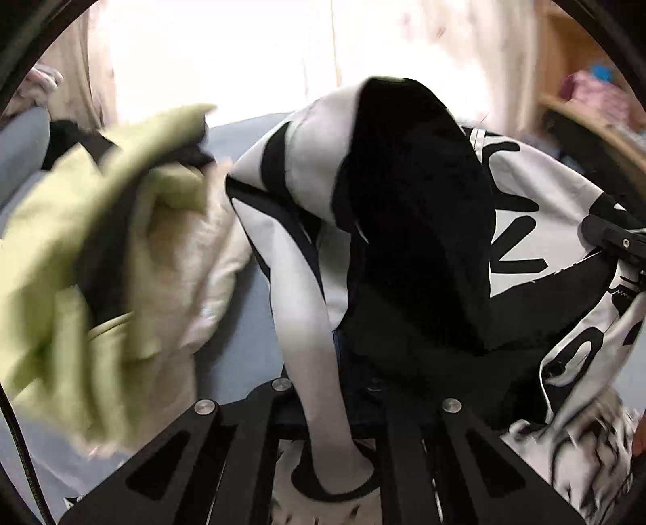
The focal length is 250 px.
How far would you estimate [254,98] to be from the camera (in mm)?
709

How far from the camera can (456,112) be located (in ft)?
2.41

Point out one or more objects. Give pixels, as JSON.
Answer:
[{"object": "black-and-white printed garment", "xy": [404, 242]}, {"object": "wooden shelf", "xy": [586, 113]}]

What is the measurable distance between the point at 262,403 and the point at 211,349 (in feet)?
0.44

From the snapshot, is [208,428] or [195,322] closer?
[208,428]

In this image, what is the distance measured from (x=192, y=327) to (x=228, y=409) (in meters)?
0.09

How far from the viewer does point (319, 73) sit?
0.66 metres

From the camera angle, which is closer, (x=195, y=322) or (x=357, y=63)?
(x=195, y=322)

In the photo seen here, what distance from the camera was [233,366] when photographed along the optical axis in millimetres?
174

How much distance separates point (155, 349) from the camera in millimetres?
107

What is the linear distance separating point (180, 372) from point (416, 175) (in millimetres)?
176

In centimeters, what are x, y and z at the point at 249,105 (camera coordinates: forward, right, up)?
(72.3, -25.8, 60.9)

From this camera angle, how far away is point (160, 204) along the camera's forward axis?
124mm

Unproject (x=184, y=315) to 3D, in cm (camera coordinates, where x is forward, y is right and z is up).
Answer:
(13.3, -8.3, -2.5)

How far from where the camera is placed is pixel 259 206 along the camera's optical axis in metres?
0.08

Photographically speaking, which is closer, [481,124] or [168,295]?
[168,295]

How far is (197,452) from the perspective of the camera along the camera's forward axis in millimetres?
45

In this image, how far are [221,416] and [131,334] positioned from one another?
6.7cm
